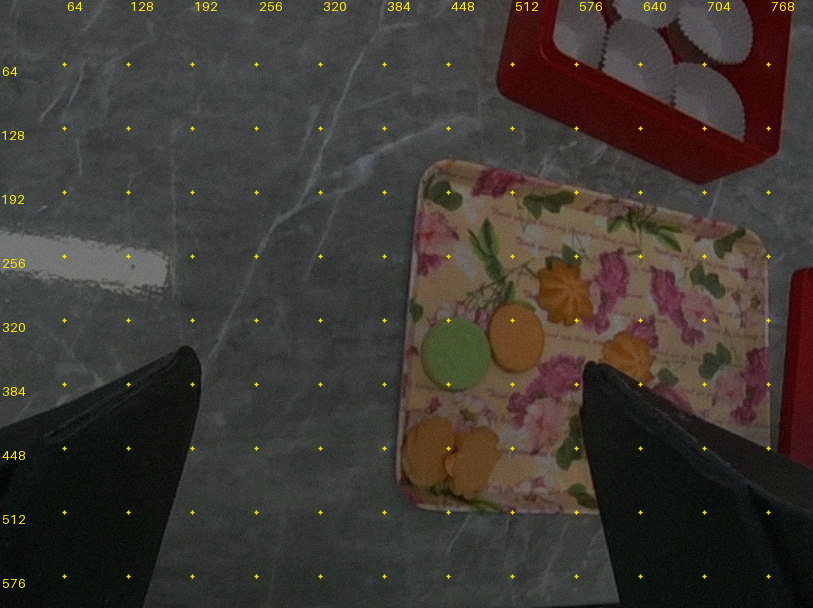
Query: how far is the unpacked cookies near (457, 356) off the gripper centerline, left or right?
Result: 30 mm right
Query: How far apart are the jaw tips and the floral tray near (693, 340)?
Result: 405 mm
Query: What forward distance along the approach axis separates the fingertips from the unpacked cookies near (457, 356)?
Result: 151 mm
